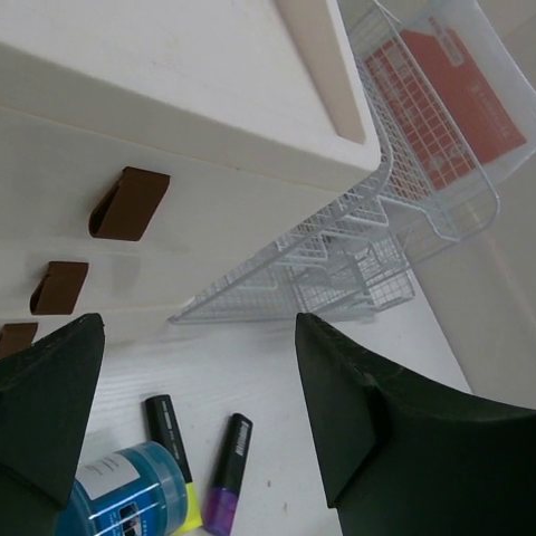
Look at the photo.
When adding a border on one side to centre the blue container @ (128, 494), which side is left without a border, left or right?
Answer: right
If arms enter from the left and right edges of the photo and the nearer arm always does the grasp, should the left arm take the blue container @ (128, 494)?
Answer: yes
